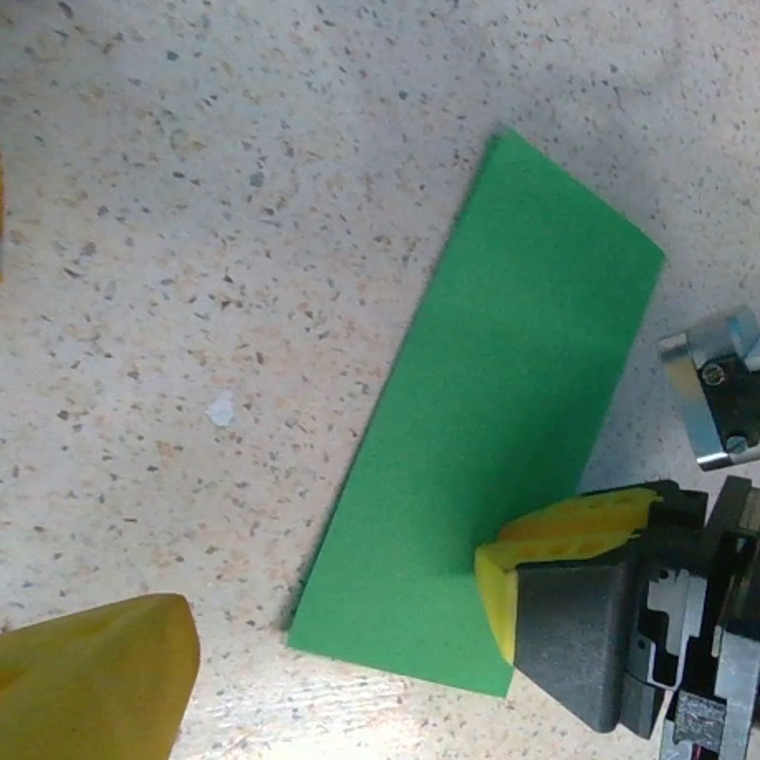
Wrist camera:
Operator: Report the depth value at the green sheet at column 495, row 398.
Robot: Somewhere near 24.8 centimetres.
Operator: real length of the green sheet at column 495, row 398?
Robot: I'd put the green sheet at column 495, row 398 at 20.2 centimetres.
